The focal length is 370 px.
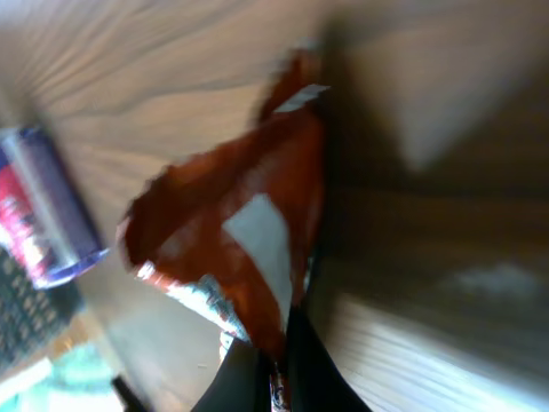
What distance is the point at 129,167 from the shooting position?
0.611 ft

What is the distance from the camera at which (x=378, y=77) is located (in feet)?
0.221

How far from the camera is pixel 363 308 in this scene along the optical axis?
0.096 meters

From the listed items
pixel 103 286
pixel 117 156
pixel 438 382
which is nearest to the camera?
pixel 438 382

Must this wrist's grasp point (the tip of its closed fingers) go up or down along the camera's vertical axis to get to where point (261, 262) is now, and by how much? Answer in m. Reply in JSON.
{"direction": "up", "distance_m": 0.024}

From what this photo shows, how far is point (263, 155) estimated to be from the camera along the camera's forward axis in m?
0.074

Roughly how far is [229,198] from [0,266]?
1.990 ft

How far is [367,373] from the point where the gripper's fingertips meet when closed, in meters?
0.033

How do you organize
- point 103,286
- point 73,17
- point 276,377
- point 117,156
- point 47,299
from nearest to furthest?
point 276,377, point 73,17, point 117,156, point 103,286, point 47,299

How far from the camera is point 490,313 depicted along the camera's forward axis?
70mm

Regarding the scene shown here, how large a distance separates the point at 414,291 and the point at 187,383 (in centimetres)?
25.9

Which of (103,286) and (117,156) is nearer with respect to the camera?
(117,156)

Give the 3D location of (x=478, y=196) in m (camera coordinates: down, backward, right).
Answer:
(-0.002, -0.063, 0.034)

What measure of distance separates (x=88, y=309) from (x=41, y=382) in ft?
1.769

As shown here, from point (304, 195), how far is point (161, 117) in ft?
0.270

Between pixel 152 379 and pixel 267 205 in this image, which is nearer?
pixel 267 205

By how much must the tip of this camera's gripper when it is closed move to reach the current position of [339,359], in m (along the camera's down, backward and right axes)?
(0.013, -0.019, 0.022)

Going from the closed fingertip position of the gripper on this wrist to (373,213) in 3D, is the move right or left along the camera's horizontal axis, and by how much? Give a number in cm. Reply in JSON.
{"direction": "right", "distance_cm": 2.3}

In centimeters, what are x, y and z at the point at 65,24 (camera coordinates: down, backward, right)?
(-8.7, -17.4, -10.0)

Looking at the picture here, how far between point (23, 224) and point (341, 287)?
27.5 cm

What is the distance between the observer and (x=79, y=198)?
30.9cm

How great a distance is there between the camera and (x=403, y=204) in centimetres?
7.4

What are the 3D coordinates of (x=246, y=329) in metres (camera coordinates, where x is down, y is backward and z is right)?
(0.022, -0.068, -0.005)

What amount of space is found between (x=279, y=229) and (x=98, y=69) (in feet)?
0.452

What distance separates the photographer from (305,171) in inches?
3.05

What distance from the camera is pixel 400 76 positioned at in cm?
6.4

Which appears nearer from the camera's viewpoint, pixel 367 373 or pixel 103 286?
pixel 367 373
